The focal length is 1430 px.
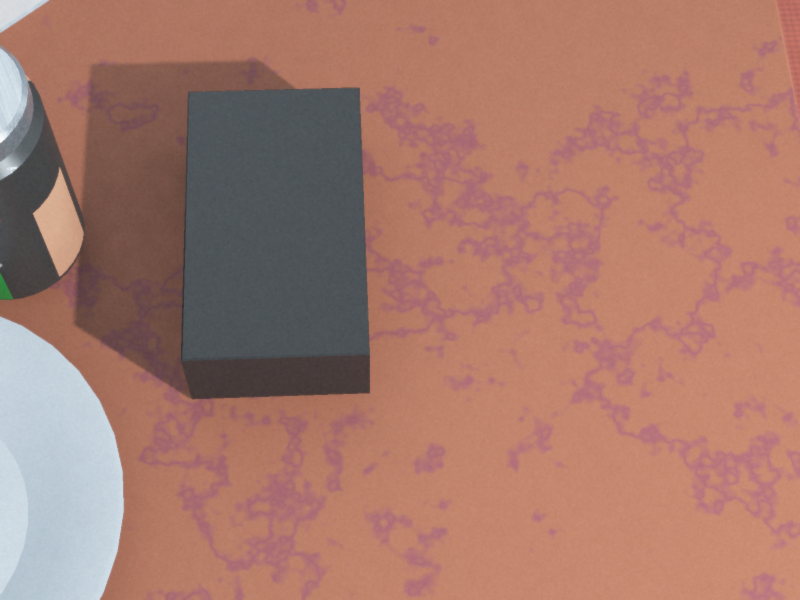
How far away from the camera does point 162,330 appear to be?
672 mm

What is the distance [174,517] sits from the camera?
0.631 meters

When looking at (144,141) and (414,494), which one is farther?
(144,141)

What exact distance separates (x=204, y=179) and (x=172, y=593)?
0.615 ft

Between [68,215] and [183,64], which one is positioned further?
[183,64]

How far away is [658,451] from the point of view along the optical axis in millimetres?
650

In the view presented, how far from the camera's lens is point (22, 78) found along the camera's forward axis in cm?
58.7

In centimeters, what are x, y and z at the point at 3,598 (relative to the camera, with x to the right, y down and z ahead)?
(-16.9, 12.7, 60.9)

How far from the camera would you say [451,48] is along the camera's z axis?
74.9 cm

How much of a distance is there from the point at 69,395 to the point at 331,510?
0.128 m

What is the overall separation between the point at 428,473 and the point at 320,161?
15.3cm

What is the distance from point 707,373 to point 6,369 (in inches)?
12.73

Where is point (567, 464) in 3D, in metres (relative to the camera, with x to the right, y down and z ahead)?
(0.076, 0.075, 0.646)

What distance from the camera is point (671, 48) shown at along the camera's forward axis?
2.466ft

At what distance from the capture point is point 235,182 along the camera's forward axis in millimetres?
658

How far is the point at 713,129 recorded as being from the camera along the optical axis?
72.9cm

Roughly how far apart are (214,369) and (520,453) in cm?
14.3

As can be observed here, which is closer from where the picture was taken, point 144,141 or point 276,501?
point 276,501

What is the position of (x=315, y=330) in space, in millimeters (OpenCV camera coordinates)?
(-37, 13, 625)

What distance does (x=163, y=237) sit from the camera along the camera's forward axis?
0.695 metres

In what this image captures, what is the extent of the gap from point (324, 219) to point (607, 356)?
0.485 ft
